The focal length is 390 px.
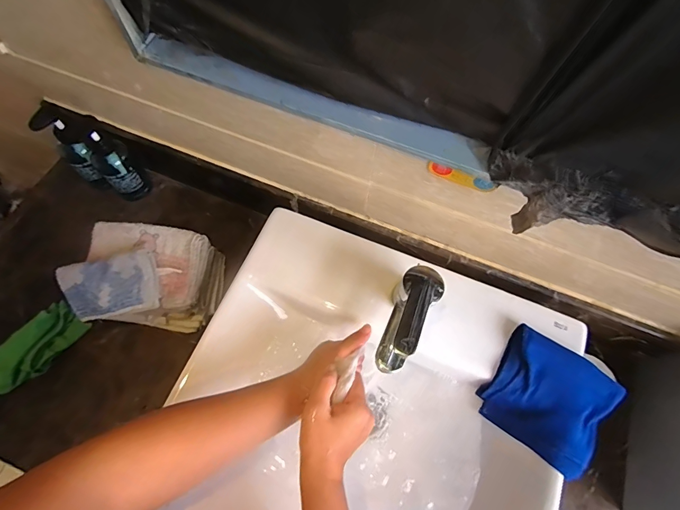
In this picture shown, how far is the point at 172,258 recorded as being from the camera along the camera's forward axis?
0.585m

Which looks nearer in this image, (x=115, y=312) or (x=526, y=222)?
(x=526, y=222)

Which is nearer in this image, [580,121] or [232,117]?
[580,121]

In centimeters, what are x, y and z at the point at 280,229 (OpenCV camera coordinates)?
(-8.4, -3.5, 54.8)

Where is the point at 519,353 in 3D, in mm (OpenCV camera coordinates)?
(223, 122, 483)

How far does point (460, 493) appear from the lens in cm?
47.8

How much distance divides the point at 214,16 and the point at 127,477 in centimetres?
40.8

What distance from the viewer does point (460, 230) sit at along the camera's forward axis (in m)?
0.546

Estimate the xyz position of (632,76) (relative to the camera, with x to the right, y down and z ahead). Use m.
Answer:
(0.186, -0.114, 0.248)

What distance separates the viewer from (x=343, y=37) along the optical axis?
0.340 meters

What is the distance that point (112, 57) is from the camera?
1.617ft

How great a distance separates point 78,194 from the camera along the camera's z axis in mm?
709

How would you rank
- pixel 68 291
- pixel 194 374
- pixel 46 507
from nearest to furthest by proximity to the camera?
pixel 46 507 → pixel 194 374 → pixel 68 291

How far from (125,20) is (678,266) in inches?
25.68

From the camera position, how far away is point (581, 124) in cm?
29.1

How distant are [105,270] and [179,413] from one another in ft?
0.931

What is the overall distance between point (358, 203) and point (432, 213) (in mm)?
111

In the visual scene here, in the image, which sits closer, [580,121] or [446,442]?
[580,121]

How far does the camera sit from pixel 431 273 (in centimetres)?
42.2

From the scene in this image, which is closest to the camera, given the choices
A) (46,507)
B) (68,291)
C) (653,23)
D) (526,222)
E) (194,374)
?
(653,23)

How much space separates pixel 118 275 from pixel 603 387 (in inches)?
25.81

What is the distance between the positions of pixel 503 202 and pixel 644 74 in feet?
0.724

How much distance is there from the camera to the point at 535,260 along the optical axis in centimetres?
53.0
